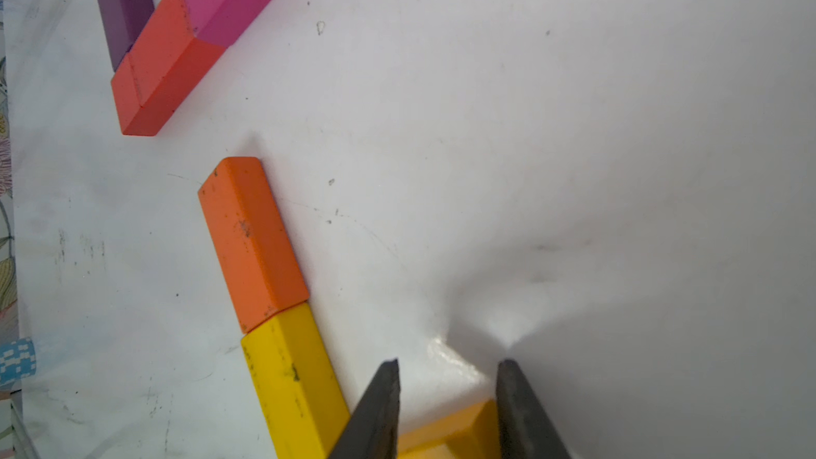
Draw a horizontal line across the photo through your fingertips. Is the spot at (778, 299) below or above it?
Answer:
Above.
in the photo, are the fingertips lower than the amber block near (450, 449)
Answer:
No.
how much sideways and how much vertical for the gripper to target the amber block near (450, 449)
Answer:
Right: 0.1 centimetres, down: 0.7 centimetres.
